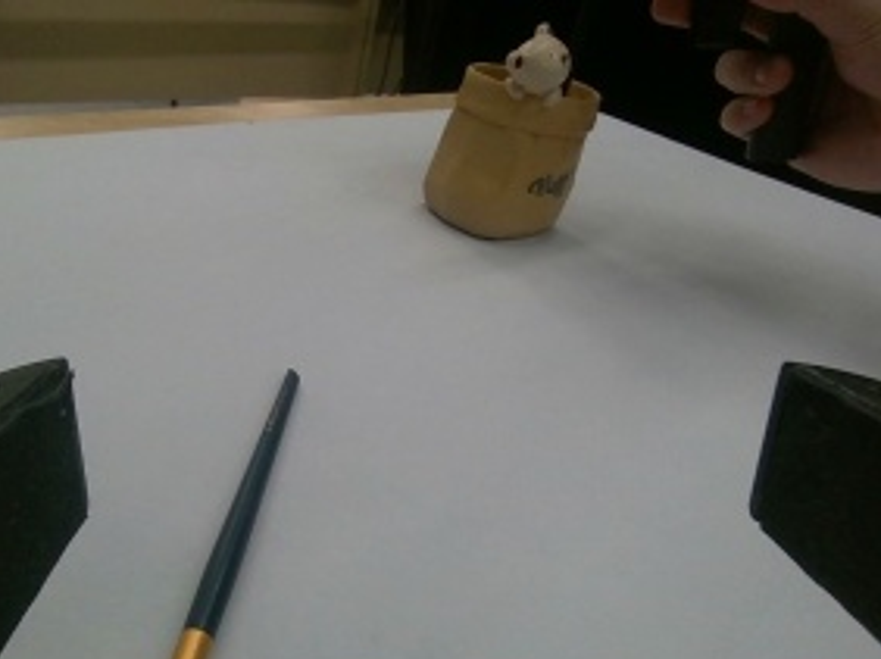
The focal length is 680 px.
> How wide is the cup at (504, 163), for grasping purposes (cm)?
7.3 centimetres
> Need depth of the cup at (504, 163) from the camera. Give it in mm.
348 millimetres
